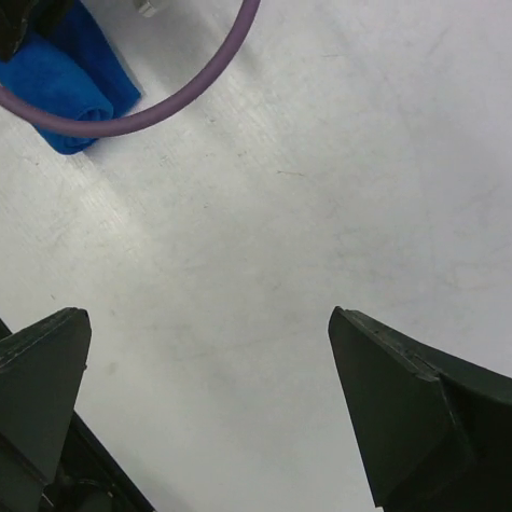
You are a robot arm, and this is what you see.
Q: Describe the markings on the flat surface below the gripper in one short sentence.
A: It has faint scratches, scuffs and a few small dark specks.
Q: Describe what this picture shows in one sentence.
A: Two dark gripper fingers reach in over a pale, scuffed surface, with a blue cloth and a curved purple tube or cable in the upper left.
Q: What advance is still needed to bring the fingertips level with the blue towel seen at (61, 75)?
A: About 9.2 inches
Q: Test item: indicate whether the blue towel seen at (61, 75) is located left or right of the gripper.
A: Left
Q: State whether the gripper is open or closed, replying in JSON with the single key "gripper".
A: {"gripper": "open"}
